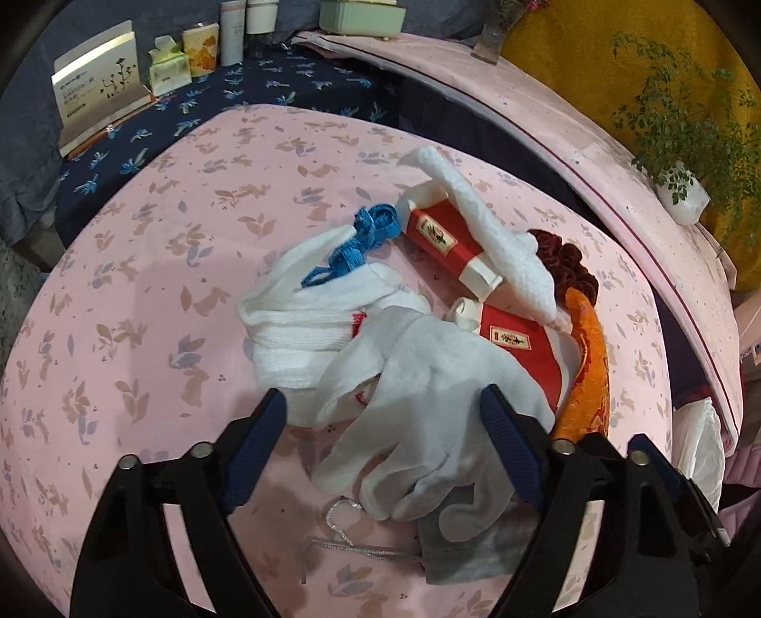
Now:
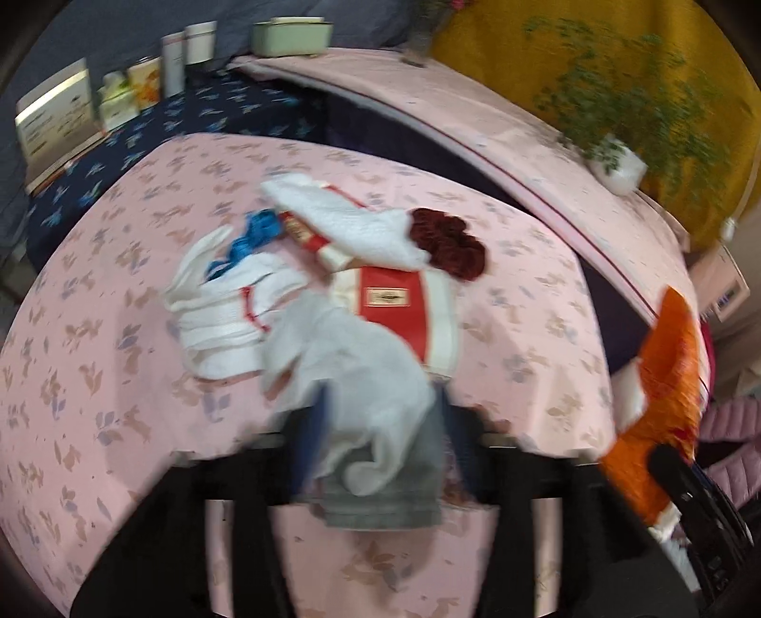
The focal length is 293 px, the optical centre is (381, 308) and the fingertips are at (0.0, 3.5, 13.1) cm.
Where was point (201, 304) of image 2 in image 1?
[291, 320]
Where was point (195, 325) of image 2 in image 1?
[278, 345]
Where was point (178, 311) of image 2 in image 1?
[257, 325]
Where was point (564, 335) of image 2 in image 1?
[646, 378]
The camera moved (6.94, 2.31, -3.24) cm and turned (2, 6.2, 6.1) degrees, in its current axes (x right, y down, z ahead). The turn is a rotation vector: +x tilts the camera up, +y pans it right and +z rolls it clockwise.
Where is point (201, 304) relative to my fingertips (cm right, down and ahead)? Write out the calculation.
Match in image 1: (291, 320)
Lens distortion: too large to triangulate
Depth ≈ 17.1 cm
Right of the camera ≈ -12.2 cm
Down from the camera ≈ -0.3 cm
From the fingertips = (right, down, depth) - fingertips = (-12.2, -0.3, 17.1) - (0.0, 3.5, 13.1) = (-12.2, -3.8, 4.0) cm
If I closed now, would that point be between the fingertips? no
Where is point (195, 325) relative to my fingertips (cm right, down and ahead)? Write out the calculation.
Match in image 1: (278, 345)
Lens distortion: too large to triangulate
Depth ≈ 17.0 cm
Right of the camera ≈ -12.7 cm
Down from the camera ≈ 1.2 cm
From the fingertips = (right, down, depth) - fingertips = (-12.7, 1.2, 17.0) - (0.0, 3.5, 13.1) = (-12.7, -2.3, 3.9) cm
If I closed now, would that point be between the fingertips? no
